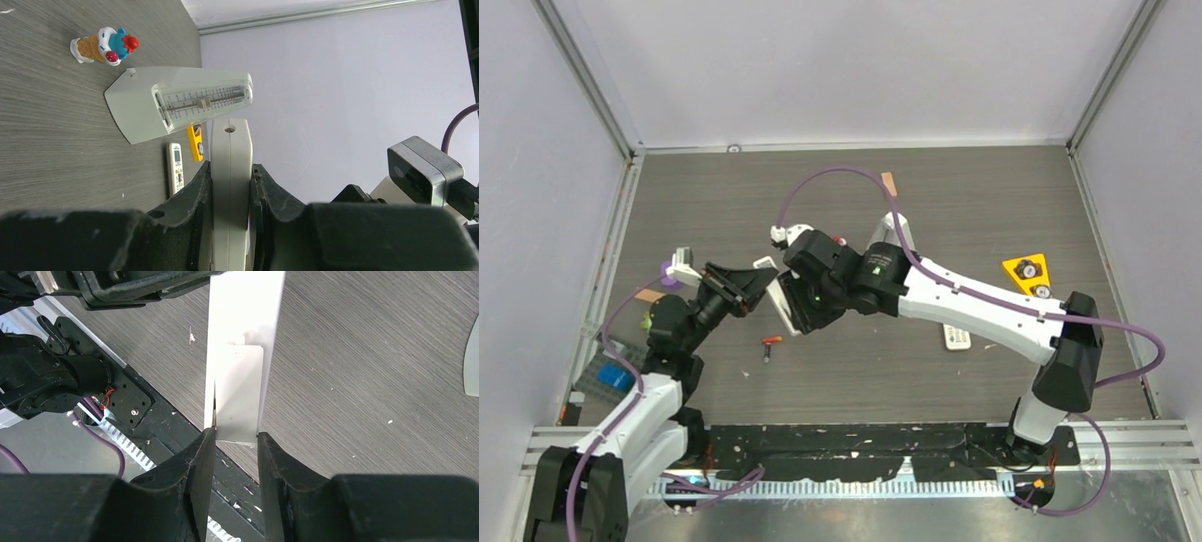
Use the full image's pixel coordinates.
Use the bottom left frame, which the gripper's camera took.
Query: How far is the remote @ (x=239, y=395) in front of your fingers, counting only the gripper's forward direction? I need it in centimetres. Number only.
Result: 1.1
